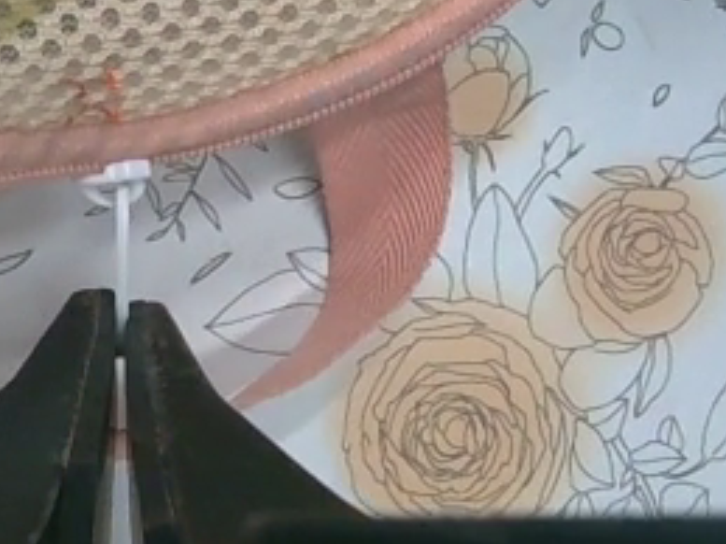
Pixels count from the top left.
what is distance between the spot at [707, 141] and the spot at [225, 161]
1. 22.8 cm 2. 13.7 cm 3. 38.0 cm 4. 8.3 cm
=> 4.
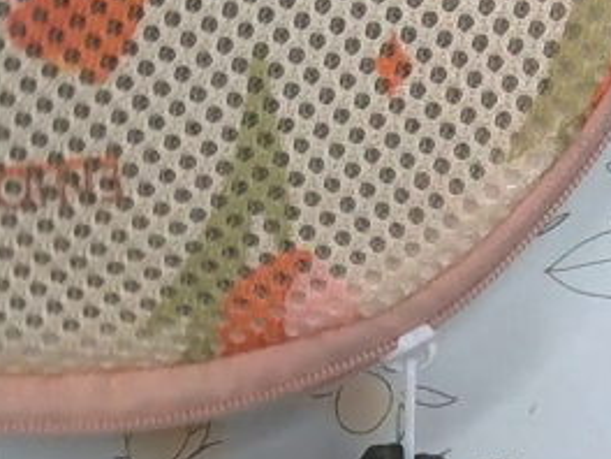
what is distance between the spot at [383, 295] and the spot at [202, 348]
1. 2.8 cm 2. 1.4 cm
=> 1.
